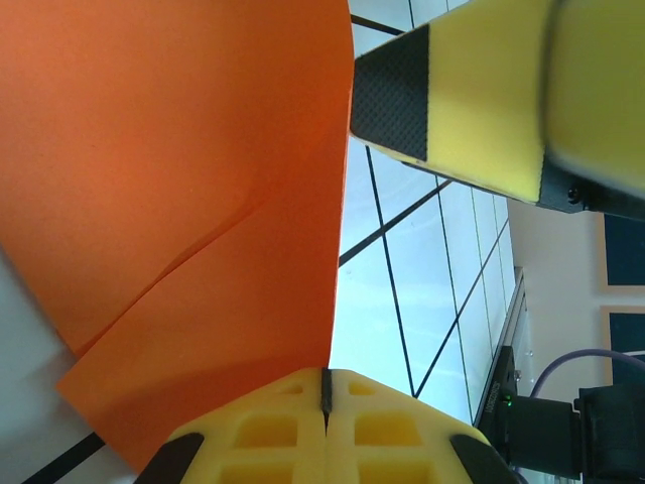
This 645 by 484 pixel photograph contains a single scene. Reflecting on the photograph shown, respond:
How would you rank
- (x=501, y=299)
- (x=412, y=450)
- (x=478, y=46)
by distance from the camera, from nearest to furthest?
(x=412, y=450) < (x=478, y=46) < (x=501, y=299)

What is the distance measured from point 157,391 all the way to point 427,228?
204 mm

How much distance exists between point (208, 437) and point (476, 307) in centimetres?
33.6

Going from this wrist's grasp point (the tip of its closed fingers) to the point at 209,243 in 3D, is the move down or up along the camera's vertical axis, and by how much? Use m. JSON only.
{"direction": "up", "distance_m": 0.034}

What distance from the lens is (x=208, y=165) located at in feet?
0.337

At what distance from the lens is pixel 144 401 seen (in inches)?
3.39

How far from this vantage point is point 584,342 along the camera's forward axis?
61.8 centimetres

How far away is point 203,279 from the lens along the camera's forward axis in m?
0.096

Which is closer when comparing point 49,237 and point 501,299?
point 49,237

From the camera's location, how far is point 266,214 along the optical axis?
4.27 inches

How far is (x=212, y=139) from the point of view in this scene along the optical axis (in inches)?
4.12

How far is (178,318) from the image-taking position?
9.2cm

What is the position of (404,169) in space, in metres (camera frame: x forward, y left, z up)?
(0.228, -0.048, 0.043)

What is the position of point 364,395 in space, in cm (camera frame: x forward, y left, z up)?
(7.7, -0.8, -2.9)

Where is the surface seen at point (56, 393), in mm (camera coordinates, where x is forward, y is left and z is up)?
(75, 50, -28)

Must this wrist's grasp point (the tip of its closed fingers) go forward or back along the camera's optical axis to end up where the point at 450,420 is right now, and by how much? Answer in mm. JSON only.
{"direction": "back", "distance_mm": 27}

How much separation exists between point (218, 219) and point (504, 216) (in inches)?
19.00

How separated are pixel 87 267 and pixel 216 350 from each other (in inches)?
1.36

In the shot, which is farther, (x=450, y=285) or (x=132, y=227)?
(x=450, y=285)

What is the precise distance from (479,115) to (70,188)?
87 millimetres

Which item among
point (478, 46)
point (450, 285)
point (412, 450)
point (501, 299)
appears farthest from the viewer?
point (501, 299)

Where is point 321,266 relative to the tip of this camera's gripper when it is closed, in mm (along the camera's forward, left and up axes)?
(14, 1, 28)

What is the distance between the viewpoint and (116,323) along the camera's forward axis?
83mm

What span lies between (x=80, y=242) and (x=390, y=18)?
212 mm

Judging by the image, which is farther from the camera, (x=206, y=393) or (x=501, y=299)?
(x=501, y=299)

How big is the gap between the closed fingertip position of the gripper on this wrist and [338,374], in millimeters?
10

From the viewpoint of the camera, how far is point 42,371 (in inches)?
2.89
